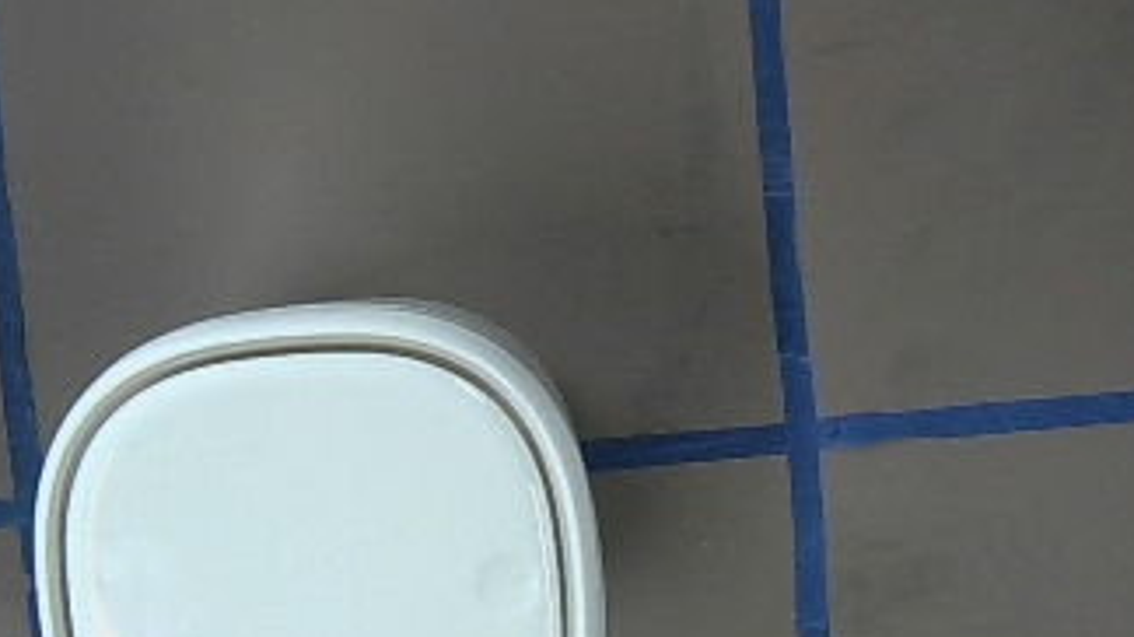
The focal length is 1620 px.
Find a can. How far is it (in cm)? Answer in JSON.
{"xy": [316, 582], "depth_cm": 38.8}
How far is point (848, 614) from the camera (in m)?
0.519
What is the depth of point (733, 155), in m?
0.502
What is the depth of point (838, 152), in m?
0.502
